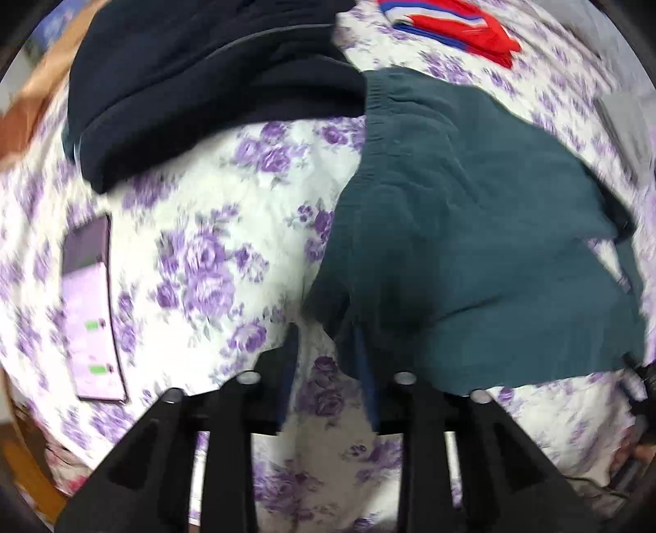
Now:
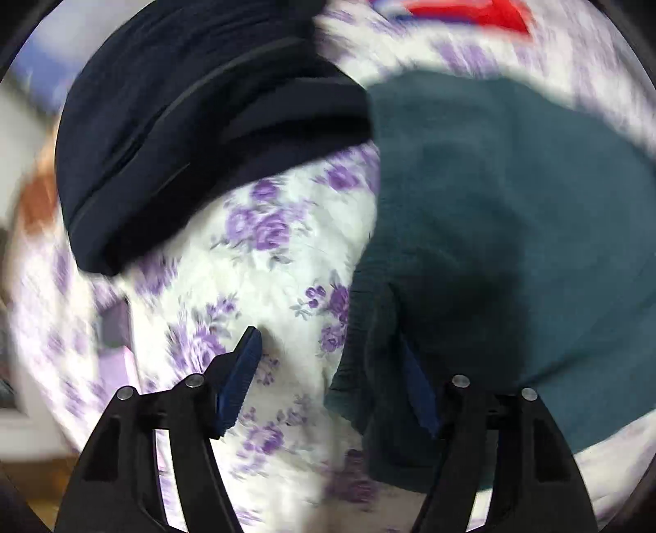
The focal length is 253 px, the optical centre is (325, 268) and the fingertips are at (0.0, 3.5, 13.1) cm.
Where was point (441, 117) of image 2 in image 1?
[418, 105]
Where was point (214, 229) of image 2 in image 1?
[223, 152]
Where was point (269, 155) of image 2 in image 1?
[281, 105]
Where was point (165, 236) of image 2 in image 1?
[166, 158]
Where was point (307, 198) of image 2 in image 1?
[308, 142]
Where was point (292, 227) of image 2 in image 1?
[294, 160]
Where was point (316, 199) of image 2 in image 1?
[314, 145]
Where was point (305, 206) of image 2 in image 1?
[306, 147]
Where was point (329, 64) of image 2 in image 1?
[336, 49]
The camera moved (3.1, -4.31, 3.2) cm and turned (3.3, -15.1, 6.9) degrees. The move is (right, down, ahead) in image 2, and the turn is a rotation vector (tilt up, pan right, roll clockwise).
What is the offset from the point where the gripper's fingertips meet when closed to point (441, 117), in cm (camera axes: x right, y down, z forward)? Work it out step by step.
In image 1: (418, 105)
Lens distortion: too large to triangulate
Depth ~ 12.2 cm
Right of the camera ~ 7.1 cm
Down from the camera ~ -9.2 cm
From the fingertips = (right, down, depth) - fingertips = (7.1, -9.2, 12.2) - (0.0, 3.5, 13.1) = (7.1, -12.7, -0.9) cm
Would closing now pinch that exact spot? no
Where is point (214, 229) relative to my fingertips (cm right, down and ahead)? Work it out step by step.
In image 1: (223, 152)
Lens distortion: too large to triangulate
Depth ~ 14.9 cm
Right of the camera ~ -7.1 cm
Down from the camera ~ -2.5 cm
From the fingertips = (right, down, depth) - fingertips = (-7.1, -2.5, 14.9) - (0.0, 3.5, 13.1) = (-7.1, -6.0, 1.8) cm
Would closing now pinch that exact spot? no
